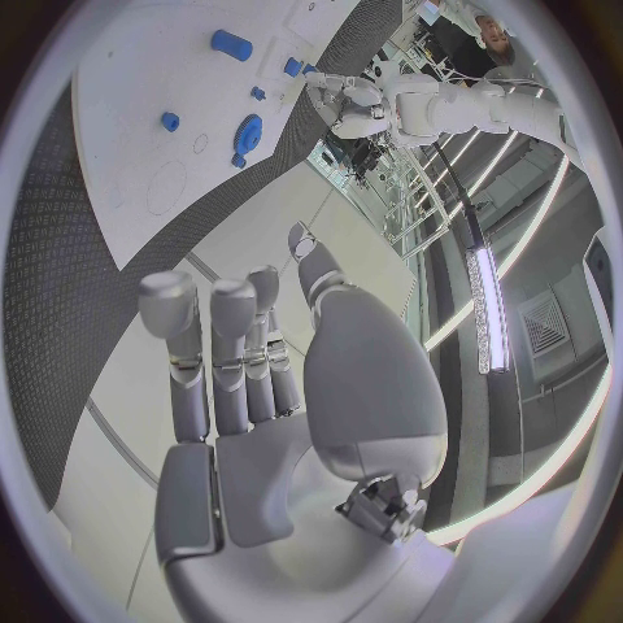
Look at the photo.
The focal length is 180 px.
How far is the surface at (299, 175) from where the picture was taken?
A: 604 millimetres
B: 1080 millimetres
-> B: 1080 millimetres
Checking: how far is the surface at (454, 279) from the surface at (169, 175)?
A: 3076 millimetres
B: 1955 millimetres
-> A: 3076 millimetres
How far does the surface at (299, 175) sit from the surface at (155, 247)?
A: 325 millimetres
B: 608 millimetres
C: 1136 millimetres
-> C: 1136 millimetres
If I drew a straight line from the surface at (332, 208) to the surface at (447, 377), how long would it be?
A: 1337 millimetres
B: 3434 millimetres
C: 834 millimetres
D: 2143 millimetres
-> D: 2143 millimetres
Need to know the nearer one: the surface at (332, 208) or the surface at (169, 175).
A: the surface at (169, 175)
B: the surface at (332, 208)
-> A: the surface at (169, 175)
